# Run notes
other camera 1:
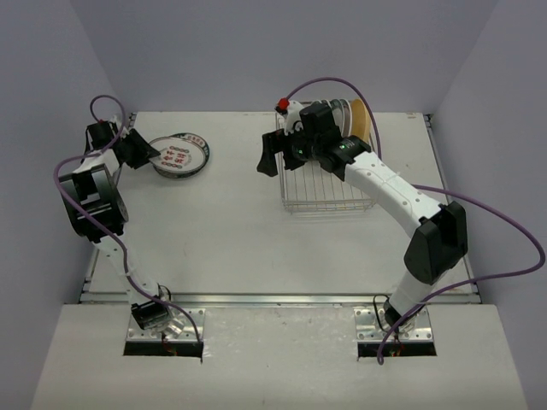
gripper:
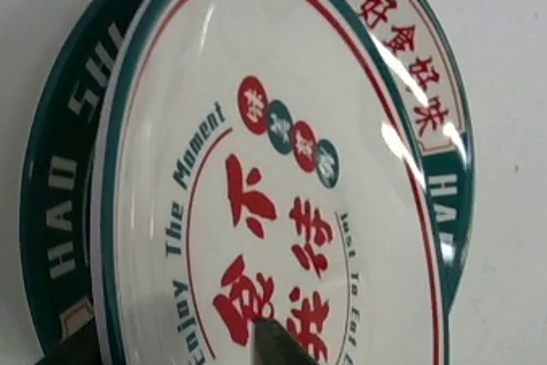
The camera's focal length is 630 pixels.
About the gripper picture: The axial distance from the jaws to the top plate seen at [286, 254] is 3.5 cm.
